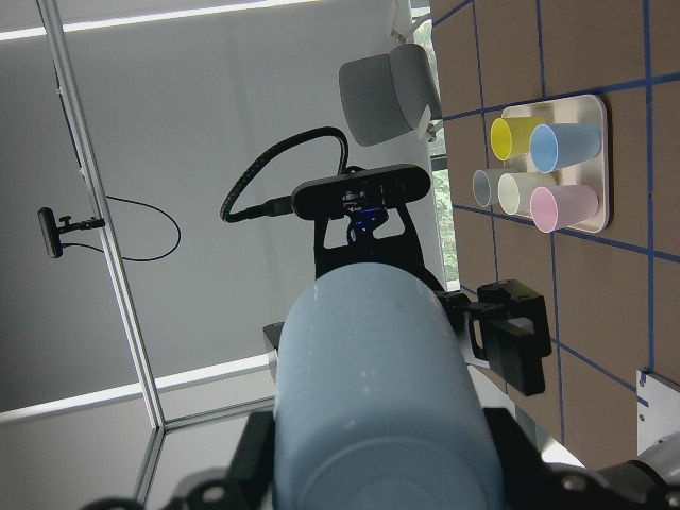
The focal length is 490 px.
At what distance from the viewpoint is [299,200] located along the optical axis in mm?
319

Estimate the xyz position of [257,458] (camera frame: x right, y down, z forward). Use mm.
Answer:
(-21, 51, 125)

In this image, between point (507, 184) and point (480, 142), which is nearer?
point (507, 184)

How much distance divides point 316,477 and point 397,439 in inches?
0.89

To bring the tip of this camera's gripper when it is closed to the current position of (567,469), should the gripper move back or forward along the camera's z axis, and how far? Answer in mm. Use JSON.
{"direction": "back", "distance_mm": 47}

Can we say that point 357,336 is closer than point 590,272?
Yes

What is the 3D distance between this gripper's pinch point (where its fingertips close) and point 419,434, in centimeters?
4.5

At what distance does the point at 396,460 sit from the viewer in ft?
0.39

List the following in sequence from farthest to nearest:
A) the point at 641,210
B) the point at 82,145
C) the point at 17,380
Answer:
the point at 17,380, the point at 82,145, the point at 641,210

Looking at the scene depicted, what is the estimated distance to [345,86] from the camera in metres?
2.16

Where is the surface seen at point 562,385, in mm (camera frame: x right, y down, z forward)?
(456, 265, 1016)

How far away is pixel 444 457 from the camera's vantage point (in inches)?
4.65

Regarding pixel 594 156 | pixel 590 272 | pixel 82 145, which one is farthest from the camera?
pixel 82 145

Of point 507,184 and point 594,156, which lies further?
point 507,184

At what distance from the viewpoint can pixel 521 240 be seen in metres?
1.06

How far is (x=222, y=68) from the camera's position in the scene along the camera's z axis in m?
2.16

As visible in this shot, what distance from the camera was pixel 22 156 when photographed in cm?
209.9

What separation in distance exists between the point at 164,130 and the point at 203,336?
967 millimetres

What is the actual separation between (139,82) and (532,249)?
1.84 meters

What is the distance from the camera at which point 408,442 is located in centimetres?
11.8

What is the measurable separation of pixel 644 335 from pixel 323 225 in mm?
659

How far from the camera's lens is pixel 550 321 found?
1010 millimetres

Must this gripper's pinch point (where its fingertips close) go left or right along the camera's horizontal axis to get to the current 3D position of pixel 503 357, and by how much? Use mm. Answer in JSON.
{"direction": "right", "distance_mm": 69}

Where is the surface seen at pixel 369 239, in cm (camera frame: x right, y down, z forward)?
(1.9, -1.1, 32.8)

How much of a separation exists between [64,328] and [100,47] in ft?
4.13

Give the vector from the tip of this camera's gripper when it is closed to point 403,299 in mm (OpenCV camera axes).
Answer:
(10, -43, 17)

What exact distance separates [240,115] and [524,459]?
7.367 feet
